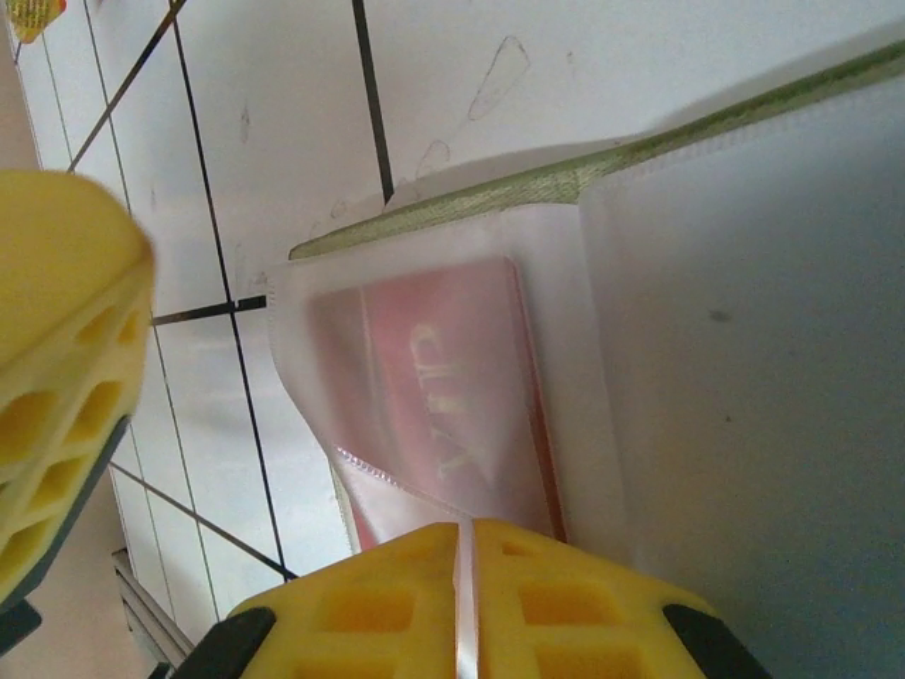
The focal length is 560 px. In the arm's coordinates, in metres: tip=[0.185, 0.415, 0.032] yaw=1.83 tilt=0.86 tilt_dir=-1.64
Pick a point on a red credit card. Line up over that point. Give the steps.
Red credit card: at (439, 389)
Where the gripper would land: (511, 526)
Error right in the picture ~ -0.018 m
Error up in the picture ~ 0.022 m
Picture right, in the arm's axes = (cos(yaw), sin(yaw)) = (cos(1.83), sin(1.83)) = (-0.256, 0.967)
Picture up, in the arm's axes = (-sin(yaw), cos(yaw)) = (-0.967, -0.256)
Move = error right * picture right + error up * picture up = -0.018 * (-0.256, 0.967) + 0.022 * (-0.967, -0.256) = (-0.017, -0.023) m
New position = tip + move = (0.185, 0.415) + (-0.017, -0.023) = (0.168, 0.392) m
Distance to move = sqrt((-0.017)**2 + (-0.023)**2) = 0.029 m
Lined up already (within 0.02 m)? 0.029 >= 0.02, so no
